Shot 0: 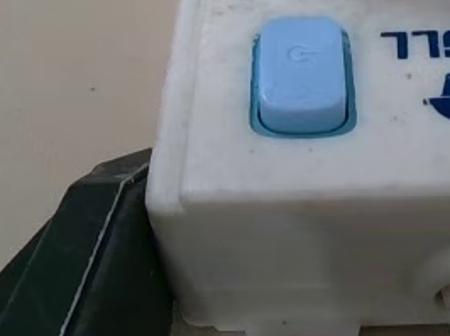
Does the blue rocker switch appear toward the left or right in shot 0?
Right.
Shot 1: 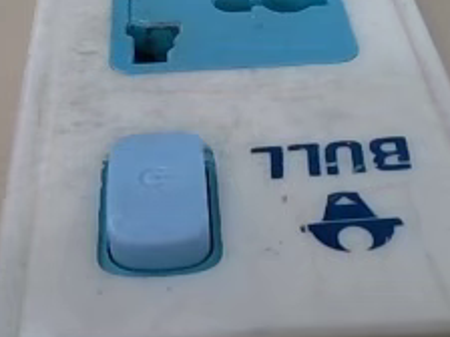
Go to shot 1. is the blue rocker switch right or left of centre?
Left.
